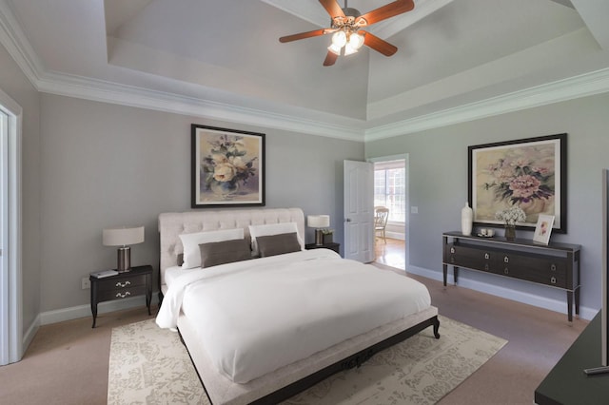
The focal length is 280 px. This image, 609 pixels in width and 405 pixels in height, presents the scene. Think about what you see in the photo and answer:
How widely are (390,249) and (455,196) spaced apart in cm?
316

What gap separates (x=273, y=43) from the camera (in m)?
3.33

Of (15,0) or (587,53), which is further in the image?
(587,53)

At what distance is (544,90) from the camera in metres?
3.39

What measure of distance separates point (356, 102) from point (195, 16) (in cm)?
265

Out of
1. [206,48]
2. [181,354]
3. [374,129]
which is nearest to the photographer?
[181,354]

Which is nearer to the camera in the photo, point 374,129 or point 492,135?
point 492,135

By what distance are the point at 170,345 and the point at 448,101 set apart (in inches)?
176

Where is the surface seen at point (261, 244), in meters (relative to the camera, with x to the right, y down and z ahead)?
(-0.56, 0.55, 3.62)

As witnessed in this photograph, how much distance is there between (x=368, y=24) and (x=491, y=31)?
1.73 m

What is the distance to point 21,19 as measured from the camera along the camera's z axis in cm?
211

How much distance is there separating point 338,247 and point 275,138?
209 centimetres

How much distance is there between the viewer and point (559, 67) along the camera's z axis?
2.90 meters

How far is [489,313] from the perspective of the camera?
11.0ft

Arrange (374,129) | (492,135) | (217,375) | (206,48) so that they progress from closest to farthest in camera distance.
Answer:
1. (217,375)
2. (206,48)
3. (492,135)
4. (374,129)

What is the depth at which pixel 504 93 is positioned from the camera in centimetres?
361

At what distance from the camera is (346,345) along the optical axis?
2.02 metres

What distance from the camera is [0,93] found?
6.64 feet

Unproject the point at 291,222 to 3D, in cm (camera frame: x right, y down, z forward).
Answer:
(-20, 31, 423)

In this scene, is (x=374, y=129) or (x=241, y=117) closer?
(x=241, y=117)

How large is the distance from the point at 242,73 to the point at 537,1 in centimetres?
315

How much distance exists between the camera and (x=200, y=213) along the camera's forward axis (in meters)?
3.64

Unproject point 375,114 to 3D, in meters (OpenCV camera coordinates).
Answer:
(1.20, -1.49, 4.71)
